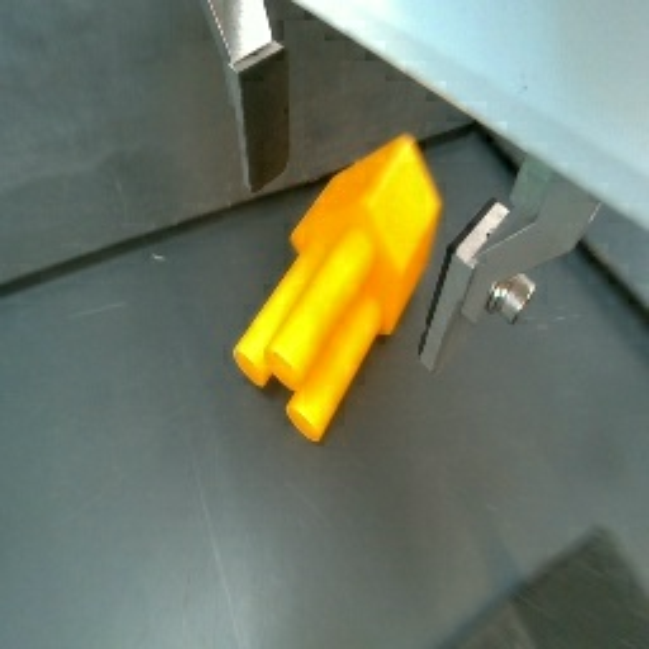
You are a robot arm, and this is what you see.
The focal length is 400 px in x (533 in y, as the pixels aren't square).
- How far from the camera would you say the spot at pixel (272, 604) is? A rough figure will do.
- Close to 16cm.
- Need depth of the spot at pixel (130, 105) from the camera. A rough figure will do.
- 22cm or so.
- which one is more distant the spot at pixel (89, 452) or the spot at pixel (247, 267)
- The spot at pixel (247, 267), it's more distant.
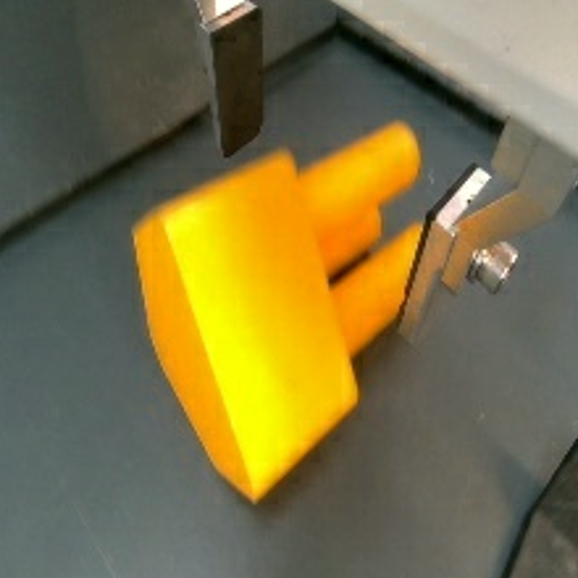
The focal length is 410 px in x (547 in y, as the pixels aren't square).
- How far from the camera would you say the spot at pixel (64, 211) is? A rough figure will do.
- Close to 19cm.
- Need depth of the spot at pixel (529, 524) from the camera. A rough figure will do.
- 13cm or so.
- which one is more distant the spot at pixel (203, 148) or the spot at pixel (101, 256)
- The spot at pixel (203, 148), it's more distant.
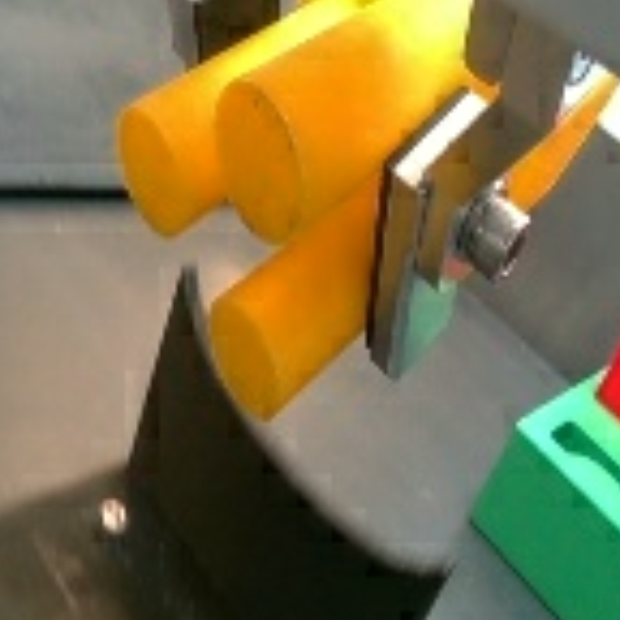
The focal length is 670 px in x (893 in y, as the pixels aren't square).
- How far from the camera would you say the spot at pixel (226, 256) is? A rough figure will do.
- Close to 45cm.
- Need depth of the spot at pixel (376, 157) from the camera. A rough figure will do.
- 11cm or so.
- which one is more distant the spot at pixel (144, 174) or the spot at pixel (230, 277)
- The spot at pixel (230, 277), it's more distant.
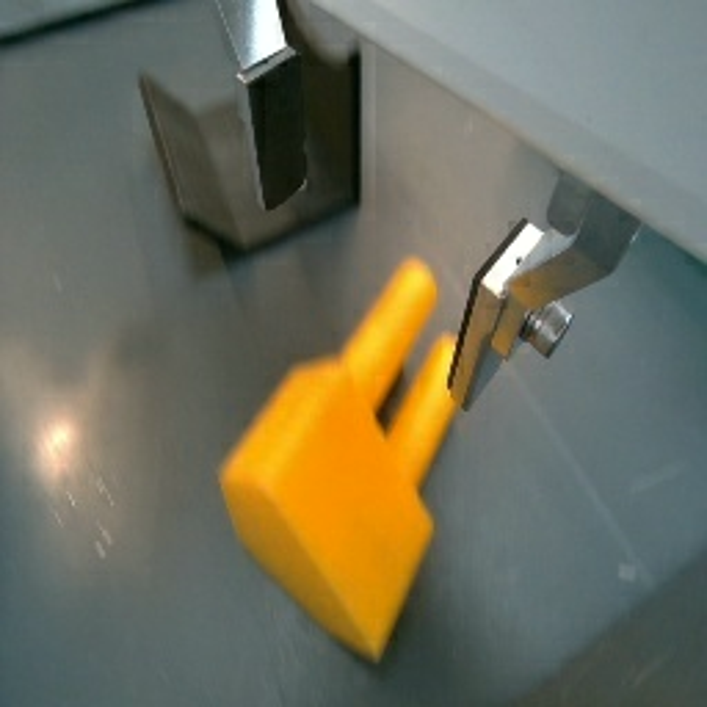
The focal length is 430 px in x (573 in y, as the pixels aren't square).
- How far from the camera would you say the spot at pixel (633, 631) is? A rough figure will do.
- Close to 15cm.
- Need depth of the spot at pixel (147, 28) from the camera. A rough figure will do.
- 39cm or so.
